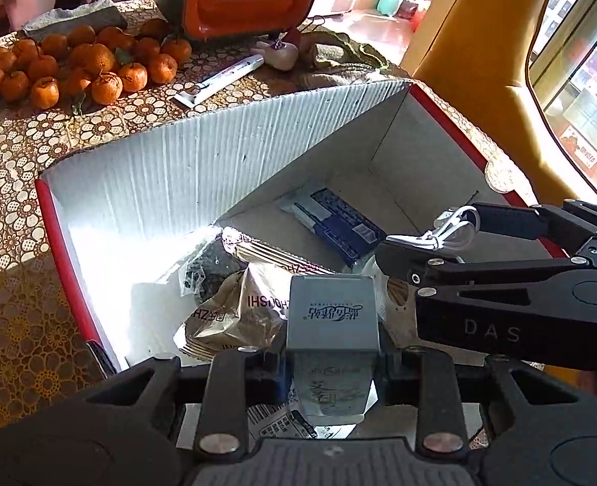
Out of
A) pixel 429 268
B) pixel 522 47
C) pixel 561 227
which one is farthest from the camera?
pixel 522 47

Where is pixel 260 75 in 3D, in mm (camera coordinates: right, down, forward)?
(-47, -194, 416)

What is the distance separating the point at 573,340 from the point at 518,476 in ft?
0.226

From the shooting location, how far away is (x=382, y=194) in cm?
34.9

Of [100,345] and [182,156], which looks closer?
[100,345]

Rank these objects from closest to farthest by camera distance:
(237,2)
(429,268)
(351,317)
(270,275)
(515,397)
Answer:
1. (515,397)
2. (351,317)
3. (429,268)
4. (270,275)
5. (237,2)

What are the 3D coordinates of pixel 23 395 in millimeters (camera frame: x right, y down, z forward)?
(-183, 99, 187)

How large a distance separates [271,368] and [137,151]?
14.5cm

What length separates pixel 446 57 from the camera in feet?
1.954

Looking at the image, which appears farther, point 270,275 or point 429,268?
point 270,275

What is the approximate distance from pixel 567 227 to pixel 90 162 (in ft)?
0.833

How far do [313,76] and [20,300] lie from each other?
14.00 inches

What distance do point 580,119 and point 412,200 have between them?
2.005 m

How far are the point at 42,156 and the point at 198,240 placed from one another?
0.179m

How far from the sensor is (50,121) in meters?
0.309

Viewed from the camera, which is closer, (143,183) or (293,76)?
(143,183)

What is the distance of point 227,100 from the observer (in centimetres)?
37.8

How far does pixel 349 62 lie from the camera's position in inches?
16.25

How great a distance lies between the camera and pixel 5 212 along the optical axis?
0.820ft

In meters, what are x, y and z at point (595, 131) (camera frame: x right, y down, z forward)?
(1.603, -0.610, 1.551)

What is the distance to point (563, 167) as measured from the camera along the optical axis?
57.1cm

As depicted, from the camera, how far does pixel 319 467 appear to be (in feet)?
0.179

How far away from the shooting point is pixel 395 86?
0.897ft
